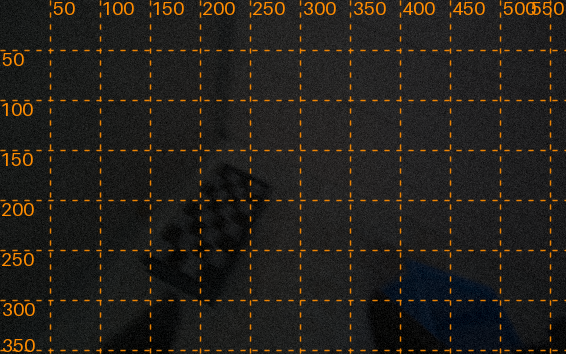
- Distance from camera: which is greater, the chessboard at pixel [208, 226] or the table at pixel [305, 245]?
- The table.
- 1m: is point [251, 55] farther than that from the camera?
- No.
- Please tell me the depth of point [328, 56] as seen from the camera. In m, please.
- 0.414m.
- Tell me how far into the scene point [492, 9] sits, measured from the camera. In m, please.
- 0.310m.
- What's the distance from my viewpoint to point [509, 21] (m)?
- 0.311m.
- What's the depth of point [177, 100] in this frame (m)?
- 0.406m.
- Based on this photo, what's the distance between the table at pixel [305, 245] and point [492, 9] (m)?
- 0.475m.
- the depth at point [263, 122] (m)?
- 0.549m.
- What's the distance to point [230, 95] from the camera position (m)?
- 0.535m.
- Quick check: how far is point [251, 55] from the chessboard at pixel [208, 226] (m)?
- 0.373m.
